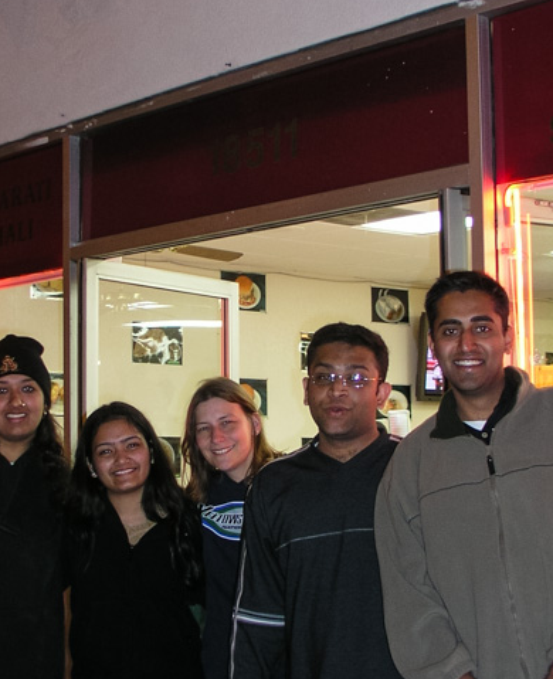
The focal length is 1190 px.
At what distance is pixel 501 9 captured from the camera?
12.5 ft

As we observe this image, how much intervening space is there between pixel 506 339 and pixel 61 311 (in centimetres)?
310

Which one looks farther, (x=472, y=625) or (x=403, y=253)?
(x=403, y=253)

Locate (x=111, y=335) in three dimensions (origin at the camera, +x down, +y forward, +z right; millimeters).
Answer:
(-21, 5997, -836)

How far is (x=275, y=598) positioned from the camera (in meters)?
3.25

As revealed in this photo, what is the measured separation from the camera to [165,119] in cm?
502

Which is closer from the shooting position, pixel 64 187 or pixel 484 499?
pixel 484 499

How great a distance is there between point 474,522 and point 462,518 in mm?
30

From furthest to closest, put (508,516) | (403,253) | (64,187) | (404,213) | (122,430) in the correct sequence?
(403,253) > (404,213) > (64,187) > (122,430) > (508,516)

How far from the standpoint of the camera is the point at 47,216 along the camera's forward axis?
554cm

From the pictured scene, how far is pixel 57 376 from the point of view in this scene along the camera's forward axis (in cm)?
607

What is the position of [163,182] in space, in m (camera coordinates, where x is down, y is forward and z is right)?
(-0.66, 4.99, -0.47)

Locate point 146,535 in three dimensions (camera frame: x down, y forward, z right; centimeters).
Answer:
(60, 365, -40)

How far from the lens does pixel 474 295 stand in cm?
294

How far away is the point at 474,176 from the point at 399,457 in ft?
3.97

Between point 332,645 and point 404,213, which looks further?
point 404,213

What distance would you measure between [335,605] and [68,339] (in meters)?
2.53

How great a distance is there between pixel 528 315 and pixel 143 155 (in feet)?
6.43

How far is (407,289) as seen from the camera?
12.0 m

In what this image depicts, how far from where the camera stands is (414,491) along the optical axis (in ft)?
9.65

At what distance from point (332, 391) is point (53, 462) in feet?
3.76

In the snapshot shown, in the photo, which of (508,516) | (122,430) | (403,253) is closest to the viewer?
(508,516)

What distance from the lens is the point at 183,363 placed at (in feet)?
21.3
